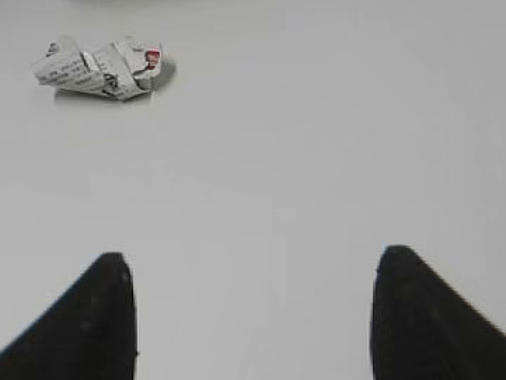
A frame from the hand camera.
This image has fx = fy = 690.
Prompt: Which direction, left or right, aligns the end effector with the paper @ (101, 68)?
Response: Left.

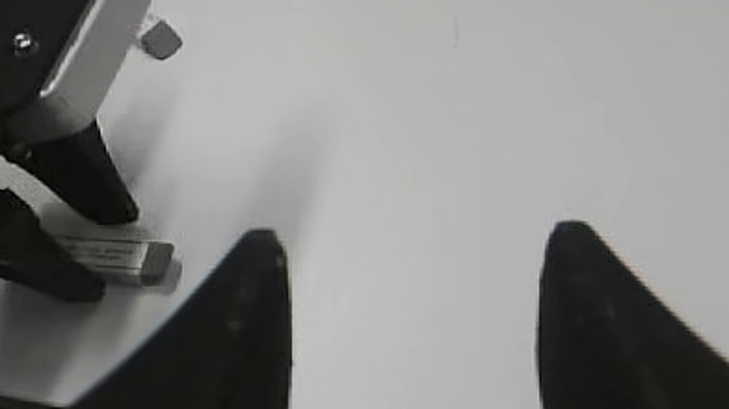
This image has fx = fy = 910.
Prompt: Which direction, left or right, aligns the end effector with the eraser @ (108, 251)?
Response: Left.

